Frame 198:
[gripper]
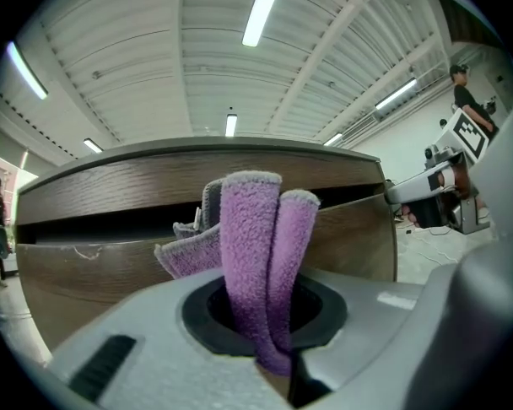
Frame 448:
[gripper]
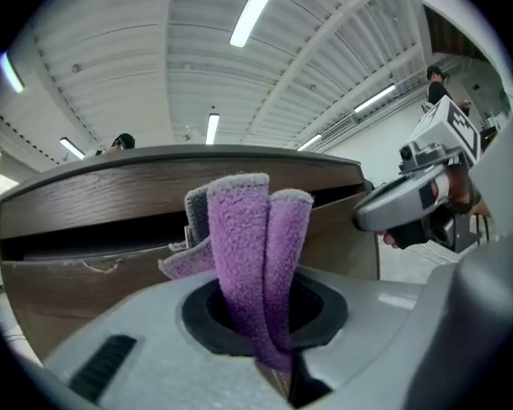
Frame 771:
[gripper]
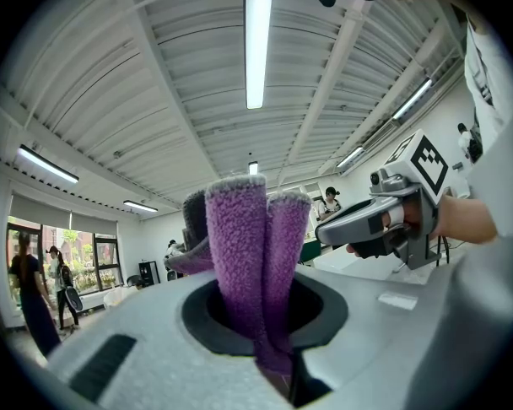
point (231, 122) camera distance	1.7 meters
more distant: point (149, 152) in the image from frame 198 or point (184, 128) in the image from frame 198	Point (184, 128) in the image from frame 198
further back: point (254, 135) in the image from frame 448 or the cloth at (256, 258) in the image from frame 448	Point (254, 135) in the image from frame 448
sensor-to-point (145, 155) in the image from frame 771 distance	1.7 meters
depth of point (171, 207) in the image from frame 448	0.1 meters
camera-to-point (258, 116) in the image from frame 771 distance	1.7 meters
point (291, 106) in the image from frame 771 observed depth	1.7 meters
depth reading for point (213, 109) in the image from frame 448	2.2 meters
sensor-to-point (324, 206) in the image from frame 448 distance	0.2 meters
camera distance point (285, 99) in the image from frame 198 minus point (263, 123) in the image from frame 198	-0.8 meters
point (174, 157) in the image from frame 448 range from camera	0.1 meters
